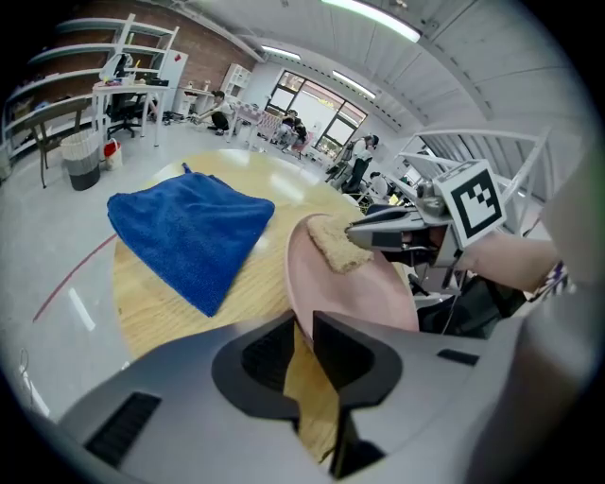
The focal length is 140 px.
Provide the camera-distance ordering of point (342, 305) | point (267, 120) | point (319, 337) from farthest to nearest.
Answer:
point (267, 120), point (342, 305), point (319, 337)

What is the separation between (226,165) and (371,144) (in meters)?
3.14

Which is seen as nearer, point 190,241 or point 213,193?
point 190,241

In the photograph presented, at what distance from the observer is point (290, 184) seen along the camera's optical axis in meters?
0.32

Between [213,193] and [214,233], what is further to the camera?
[213,193]

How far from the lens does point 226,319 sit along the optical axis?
0.10m

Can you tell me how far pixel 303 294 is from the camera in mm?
134

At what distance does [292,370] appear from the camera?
0.10 metres

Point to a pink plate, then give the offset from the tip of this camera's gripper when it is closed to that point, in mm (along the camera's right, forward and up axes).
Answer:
(373, 289), offset (90, 68, -11)

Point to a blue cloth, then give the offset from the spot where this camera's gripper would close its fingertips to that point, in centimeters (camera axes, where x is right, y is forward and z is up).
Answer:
(190, 236), offset (-10.7, -0.1, 5.9)

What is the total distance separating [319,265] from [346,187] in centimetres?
279.8

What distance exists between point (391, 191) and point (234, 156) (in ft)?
13.60

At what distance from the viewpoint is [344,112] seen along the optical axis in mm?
3616

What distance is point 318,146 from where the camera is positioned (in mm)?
4322

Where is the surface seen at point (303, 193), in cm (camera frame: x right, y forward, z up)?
(0.5, 32.6, 11.6)

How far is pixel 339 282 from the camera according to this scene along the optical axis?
0.16m

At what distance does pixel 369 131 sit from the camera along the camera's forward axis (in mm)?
3742

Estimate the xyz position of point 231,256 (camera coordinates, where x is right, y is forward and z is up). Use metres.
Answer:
(-0.064, 0.122, -0.013)

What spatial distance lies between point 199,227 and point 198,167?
0.471 ft
